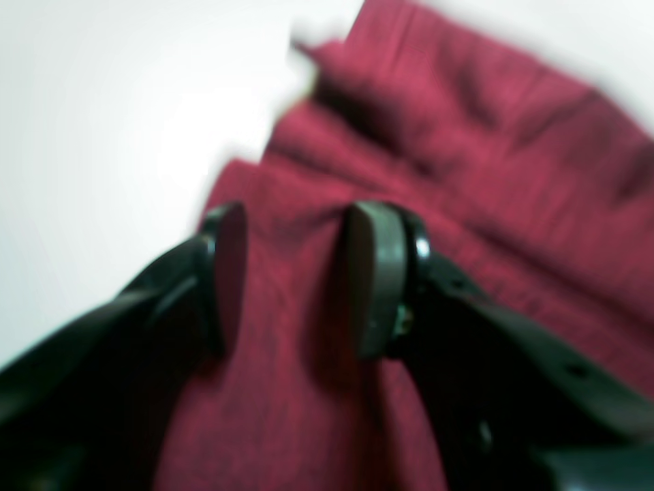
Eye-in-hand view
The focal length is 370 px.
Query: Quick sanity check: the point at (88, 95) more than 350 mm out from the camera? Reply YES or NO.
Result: NO
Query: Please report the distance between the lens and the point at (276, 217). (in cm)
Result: 13.1 cm, roughly.
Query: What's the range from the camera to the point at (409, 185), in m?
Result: It's roughly 0.145 m from the lens.
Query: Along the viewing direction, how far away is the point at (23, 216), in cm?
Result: Roughly 12.9 cm from the viewpoint.
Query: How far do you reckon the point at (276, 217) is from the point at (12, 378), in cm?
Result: That's roughly 9.0 cm.
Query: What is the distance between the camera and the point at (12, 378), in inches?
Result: Depth: 1.9 in.
